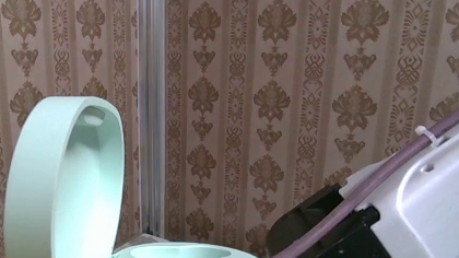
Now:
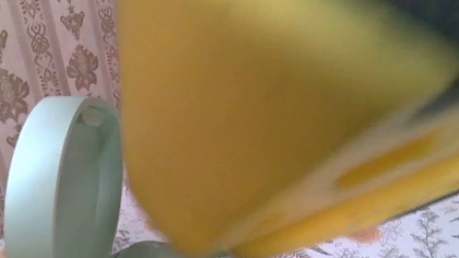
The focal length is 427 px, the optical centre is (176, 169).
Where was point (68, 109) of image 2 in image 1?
moved
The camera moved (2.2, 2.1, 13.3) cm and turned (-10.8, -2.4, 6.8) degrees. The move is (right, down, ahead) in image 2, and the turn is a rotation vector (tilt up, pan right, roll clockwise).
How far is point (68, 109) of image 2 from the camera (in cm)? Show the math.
Match in image 1: it moved, so can't triangulate
Depth by eye: about 7.2 cm
